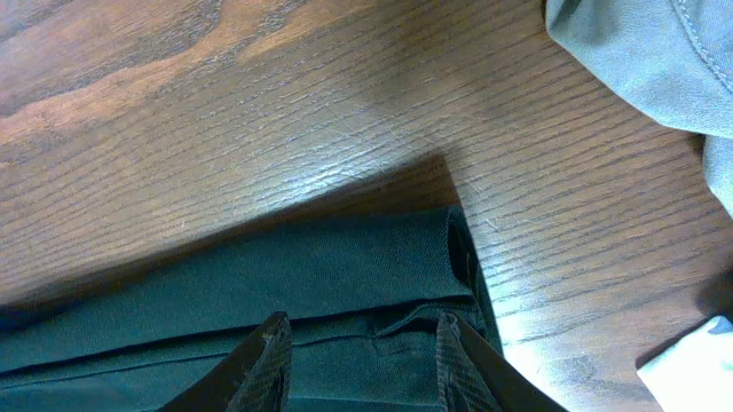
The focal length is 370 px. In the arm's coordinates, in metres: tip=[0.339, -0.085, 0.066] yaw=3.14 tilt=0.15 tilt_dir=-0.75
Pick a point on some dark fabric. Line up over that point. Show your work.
Dark fabric: at (362, 276)
Going straight down, the gripper lands at: (380, 239)
Error right in the image ≈ -0.008 m
Error up in the image ≈ -0.016 m
Image right, in the arm's axes = (cos(yaw), sin(yaw)) = (cos(3.14), sin(3.14)) = (-1.000, 0.002)
Image up, in the arm's axes = (-sin(yaw), cos(yaw)) = (-0.002, -1.000)
Move = error right · image right + error up · image up = -0.008 · (-1.000, 0.002) + (-0.016) · (-0.002, -1.000) = (0.008, 0.016) m
Goal = tip + move = (0.339, -0.085) + (0.008, 0.016) = (0.347, -0.069) m
Length of the move = √(0.008² + 0.016²) = 0.018 m
Lined up already (within 0.02 m)? 0.018 < 0.02, so yes
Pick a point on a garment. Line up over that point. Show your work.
Garment: at (653, 45)
Going straight down, the gripper lands at: (380, 239)
Error right in the image ≈ 0.081 m
Error up in the image ≈ 0.074 m
Image right, in the arm's axes = (cos(yaw), sin(yaw)) = (cos(3.14), sin(3.14)) = (-1.000, 0.002)
Image up, in the arm's axes = (-sin(yaw), cos(yaw)) = (-0.002, -1.000)
Move = error right · image right + error up · image up = 0.081 · (-1.000, 0.002) + 0.074 · (-0.002, -1.000) = (-0.081, -0.074) m
Goal = tip + move = (0.339, -0.085) + (-0.081, -0.074) = (0.258, -0.159) m
Length of the move = √((-0.081)² + (-0.074)²) = 0.110 m
Lined up already (within 0.02 m)? 0.110 ≥ 0.02, so no
